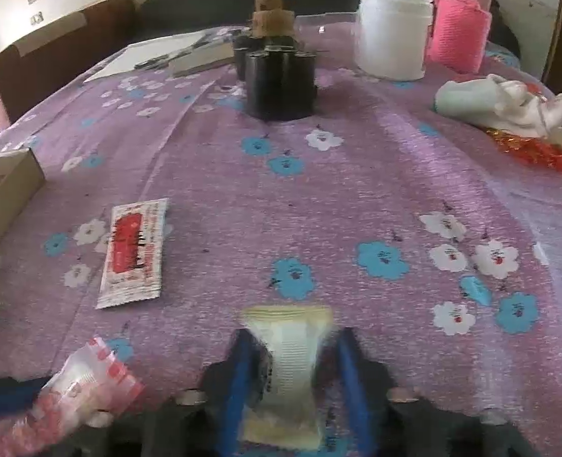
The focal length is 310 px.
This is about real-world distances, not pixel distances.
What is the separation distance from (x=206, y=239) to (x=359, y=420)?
12.4 cm

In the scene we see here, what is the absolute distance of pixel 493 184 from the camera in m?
0.168

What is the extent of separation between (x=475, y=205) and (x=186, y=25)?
1569mm

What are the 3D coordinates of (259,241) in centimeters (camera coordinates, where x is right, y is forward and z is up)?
(-1.1, 16.3, -0.7)

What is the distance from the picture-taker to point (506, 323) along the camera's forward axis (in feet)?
0.384

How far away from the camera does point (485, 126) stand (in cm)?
21.7

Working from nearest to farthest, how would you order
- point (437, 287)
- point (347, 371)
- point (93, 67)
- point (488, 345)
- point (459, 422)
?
point (459, 422)
point (347, 371)
point (488, 345)
point (437, 287)
point (93, 67)

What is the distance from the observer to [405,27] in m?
0.263

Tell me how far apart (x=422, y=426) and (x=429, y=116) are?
0.238m

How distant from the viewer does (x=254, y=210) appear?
0.179 metres

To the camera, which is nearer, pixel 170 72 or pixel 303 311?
pixel 303 311

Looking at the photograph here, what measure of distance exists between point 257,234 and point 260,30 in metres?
0.169

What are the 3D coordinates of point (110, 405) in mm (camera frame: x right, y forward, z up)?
(-72, 100, -71)

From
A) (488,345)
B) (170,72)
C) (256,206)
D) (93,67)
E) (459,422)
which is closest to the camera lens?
(459,422)

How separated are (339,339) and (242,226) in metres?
0.087

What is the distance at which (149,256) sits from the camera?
15.5 cm

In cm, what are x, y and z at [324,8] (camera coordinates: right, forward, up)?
(17.5, 109.5, 95.2)

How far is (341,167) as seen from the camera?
0.198 m

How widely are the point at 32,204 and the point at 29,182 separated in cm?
2.2

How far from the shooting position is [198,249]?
16.3 cm

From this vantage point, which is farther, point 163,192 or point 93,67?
point 93,67

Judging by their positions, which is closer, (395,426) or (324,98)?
(395,426)

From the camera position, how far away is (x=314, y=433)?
97 millimetres
